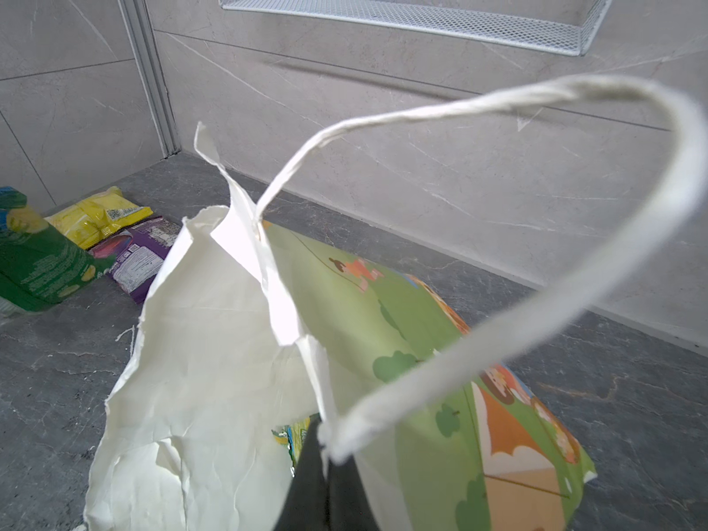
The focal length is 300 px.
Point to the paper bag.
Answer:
(206, 367)

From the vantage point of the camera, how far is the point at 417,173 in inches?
20.15

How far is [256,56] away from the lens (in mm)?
525

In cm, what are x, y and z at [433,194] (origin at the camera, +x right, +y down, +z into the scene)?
(13.2, -11.3, 51.9)

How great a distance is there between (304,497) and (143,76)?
2.799 ft

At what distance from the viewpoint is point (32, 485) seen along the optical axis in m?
0.24

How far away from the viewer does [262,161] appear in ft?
2.12

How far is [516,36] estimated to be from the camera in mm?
295

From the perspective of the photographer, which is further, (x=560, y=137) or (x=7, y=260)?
(x=560, y=137)

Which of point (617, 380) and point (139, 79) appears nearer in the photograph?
point (617, 380)

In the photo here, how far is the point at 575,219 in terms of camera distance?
451mm

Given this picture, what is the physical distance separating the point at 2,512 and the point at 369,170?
57.9cm

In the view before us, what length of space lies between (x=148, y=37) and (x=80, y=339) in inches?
24.05

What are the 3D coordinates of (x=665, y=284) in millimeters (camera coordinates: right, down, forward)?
(424, 25, 448)

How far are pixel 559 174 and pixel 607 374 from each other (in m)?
0.25

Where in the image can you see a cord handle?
[611,257]

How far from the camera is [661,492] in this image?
0.31 meters

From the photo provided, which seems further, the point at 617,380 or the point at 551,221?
the point at 551,221

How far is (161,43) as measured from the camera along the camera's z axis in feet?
1.97
